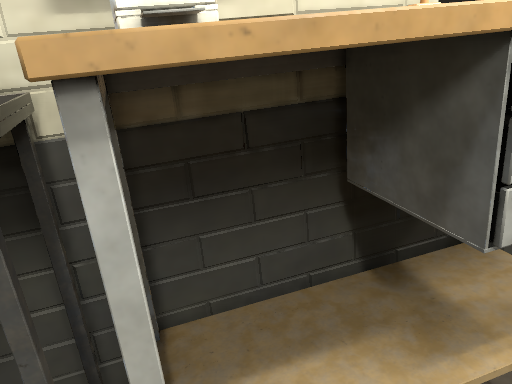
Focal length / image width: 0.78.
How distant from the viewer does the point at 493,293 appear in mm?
1120

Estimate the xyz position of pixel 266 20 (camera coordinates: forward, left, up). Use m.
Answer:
(0.430, -0.011, 0.182)

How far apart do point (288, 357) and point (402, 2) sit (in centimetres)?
95.9

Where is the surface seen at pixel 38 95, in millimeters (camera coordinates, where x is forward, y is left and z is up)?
(862, 464, 206)

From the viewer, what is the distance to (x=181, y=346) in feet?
3.388

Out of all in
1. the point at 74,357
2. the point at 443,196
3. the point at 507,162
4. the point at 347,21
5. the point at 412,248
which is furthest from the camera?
the point at 412,248

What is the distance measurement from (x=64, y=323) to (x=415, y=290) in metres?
0.961

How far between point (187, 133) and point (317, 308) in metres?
0.594

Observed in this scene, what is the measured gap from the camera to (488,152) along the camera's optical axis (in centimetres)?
64.7

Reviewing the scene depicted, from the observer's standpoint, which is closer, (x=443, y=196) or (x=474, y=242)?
(x=474, y=242)

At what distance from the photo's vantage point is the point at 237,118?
1021 millimetres

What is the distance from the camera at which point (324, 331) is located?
1.037 metres

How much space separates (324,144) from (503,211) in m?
0.541

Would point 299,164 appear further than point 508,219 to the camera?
Yes

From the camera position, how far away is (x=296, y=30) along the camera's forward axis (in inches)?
17.44

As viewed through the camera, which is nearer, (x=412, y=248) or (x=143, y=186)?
(x=143, y=186)

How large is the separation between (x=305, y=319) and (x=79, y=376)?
0.633 metres

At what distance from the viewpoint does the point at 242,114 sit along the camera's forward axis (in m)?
1.027

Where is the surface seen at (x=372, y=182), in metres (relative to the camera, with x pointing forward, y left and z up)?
(0.978, -0.282, 0.023)

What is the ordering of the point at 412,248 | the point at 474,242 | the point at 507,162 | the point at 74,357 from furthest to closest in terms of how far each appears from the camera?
the point at 412,248 > the point at 74,357 > the point at 474,242 > the point at 507,162

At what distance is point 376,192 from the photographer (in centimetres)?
97.0

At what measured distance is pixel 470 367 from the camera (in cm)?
88.9

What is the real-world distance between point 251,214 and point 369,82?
18.17 inches
